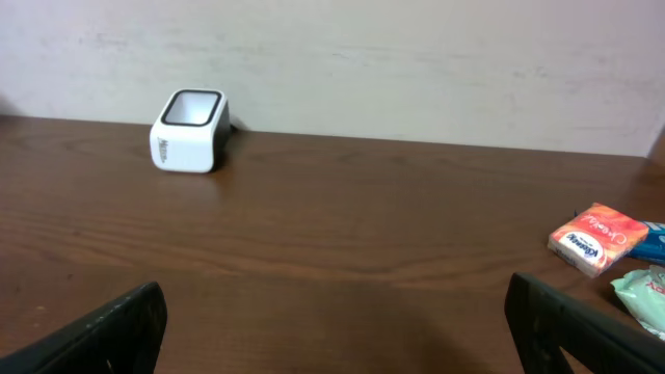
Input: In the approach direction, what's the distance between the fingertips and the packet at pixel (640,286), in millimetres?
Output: 154mm.
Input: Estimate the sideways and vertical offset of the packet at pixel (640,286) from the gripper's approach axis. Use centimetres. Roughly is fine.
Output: 26cm right, 13cm down.
